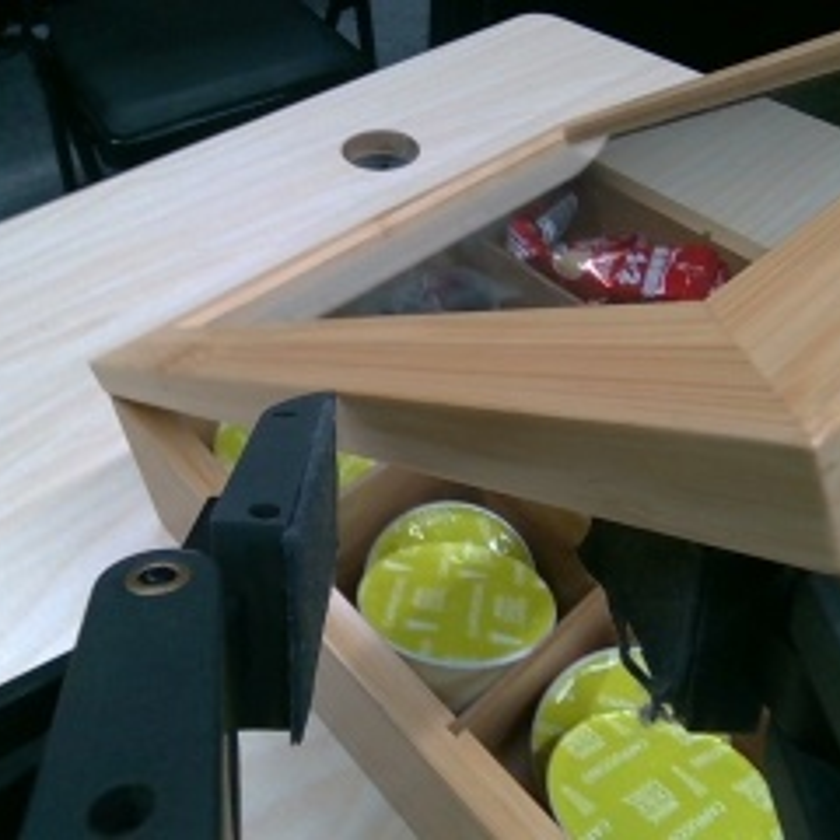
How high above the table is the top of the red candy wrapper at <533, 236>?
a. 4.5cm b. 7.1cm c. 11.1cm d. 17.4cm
b
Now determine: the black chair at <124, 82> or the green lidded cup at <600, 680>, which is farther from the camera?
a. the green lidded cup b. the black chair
b
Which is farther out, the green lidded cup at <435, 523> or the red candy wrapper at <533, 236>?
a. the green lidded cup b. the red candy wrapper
b
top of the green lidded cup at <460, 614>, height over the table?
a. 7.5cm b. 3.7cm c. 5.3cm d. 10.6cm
a
